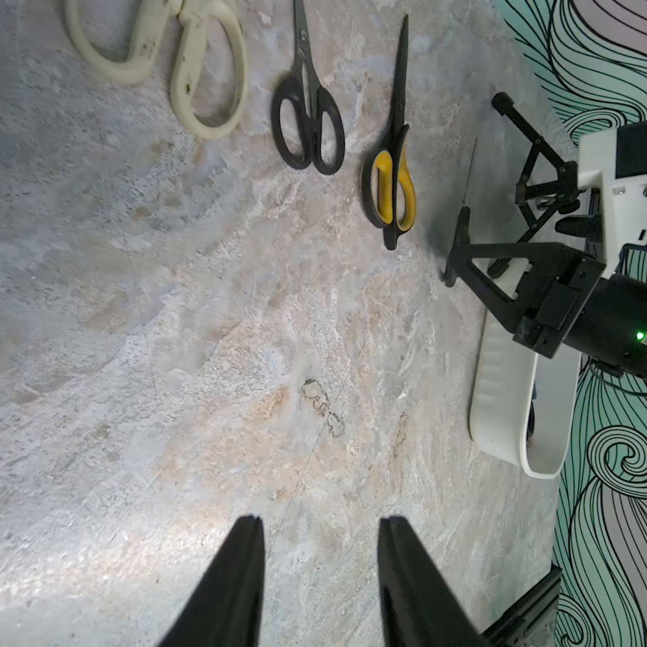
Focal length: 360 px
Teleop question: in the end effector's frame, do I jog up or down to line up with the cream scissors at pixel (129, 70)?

up

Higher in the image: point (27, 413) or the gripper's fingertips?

point (27, 413)

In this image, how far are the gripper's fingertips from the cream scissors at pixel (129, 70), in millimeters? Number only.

191

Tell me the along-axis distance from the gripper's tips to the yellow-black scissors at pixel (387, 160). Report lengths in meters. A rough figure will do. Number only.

0.25

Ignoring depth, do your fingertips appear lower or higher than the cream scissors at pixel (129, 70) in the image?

lower

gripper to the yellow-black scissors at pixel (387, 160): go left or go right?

right

